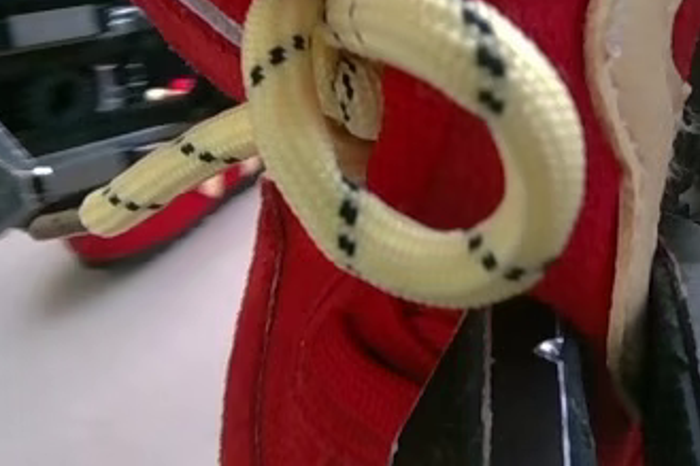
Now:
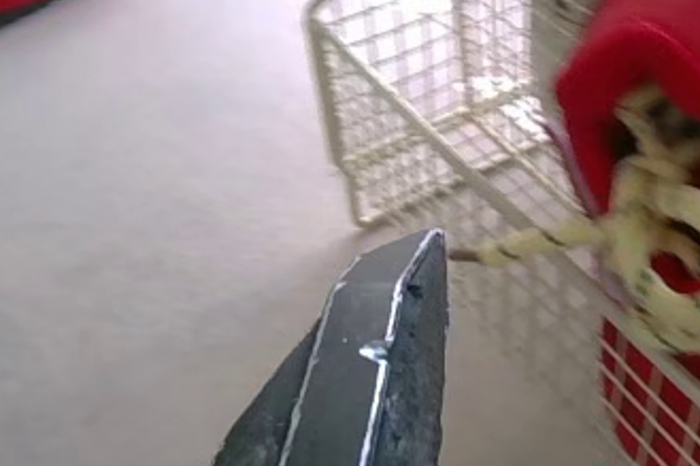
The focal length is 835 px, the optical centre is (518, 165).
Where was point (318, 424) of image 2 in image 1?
on the gripper
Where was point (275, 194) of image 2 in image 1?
out of view
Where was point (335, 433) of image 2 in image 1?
on the gripper
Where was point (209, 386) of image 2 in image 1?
out of view
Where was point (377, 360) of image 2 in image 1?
on the gripper
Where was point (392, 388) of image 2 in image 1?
on the gripper
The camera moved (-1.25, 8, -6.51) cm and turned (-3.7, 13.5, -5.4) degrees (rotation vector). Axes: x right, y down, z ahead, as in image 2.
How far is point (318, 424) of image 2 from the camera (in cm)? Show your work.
Match in image 1: it moves with the camera, so can't triangulate
Estimated depth ≈ 6.4 cm
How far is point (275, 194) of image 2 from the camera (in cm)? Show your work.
Match in image 1: out of view, so can't triangulate
Estimated depth ≈ 37.5 cm
